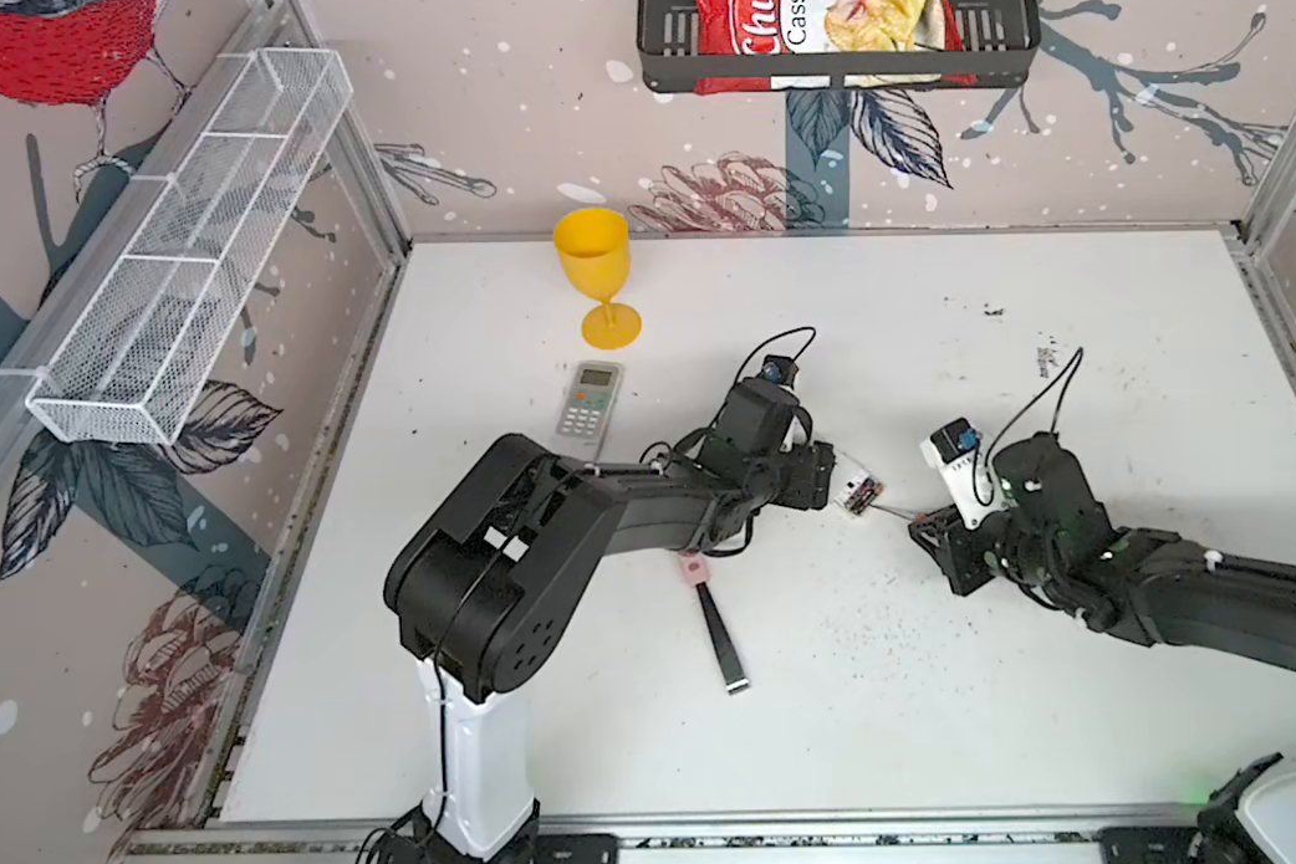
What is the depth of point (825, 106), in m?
1.142
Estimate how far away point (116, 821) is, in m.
0.761
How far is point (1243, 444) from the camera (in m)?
1.078
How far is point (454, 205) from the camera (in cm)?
123.0
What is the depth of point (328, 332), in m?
1.162
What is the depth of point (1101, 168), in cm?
121.8
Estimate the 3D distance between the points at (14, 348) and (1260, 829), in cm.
95.0
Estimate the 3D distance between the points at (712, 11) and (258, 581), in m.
0.769
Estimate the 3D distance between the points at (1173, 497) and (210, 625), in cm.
99.5
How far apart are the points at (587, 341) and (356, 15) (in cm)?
45.3
